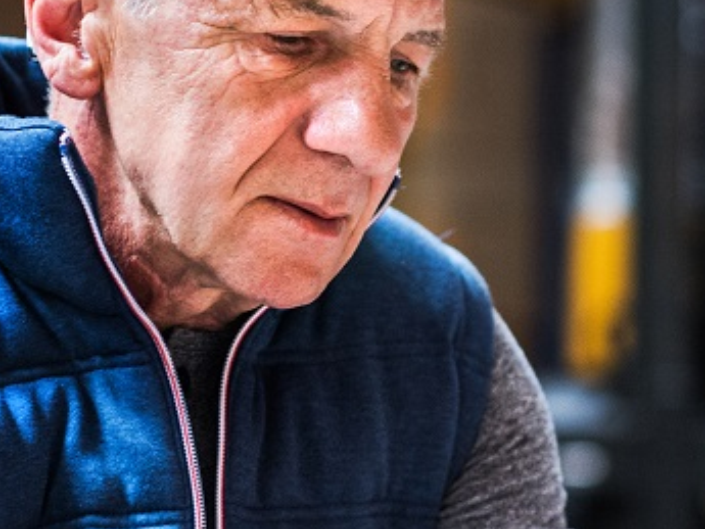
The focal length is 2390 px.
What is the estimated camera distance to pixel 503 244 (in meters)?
10.3

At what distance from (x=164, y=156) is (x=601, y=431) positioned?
4772 millimetres

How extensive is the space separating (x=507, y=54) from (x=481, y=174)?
591mm

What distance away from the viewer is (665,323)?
6.33 meters

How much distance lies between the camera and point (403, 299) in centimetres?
188

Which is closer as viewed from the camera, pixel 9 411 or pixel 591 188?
pixel 9 411

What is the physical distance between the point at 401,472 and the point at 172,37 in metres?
0.39

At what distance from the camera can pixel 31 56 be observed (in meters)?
1.89

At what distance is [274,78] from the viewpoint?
1648mm

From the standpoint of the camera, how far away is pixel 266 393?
1.78m

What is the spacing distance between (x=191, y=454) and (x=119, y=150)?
0.23 metres

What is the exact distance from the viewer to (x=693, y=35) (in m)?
6.39

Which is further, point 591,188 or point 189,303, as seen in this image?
point 591,188

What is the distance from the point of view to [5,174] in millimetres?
1668

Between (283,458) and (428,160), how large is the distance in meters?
7.97

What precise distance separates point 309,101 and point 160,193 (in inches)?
5.1

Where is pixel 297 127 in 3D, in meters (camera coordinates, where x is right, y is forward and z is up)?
(-0.04, 1.66, 0.09)

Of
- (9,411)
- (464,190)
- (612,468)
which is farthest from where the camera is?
(464,190)

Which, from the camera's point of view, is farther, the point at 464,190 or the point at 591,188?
the point at 464,190

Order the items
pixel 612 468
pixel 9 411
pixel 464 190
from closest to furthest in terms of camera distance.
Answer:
pixel 9 411 → pixel 612 468 → pixel 464 190

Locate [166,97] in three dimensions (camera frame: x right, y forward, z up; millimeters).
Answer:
(-128, 1670, 116)

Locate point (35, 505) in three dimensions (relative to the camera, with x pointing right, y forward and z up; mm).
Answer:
(-216, 1639, -165)

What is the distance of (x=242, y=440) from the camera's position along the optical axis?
173 cm
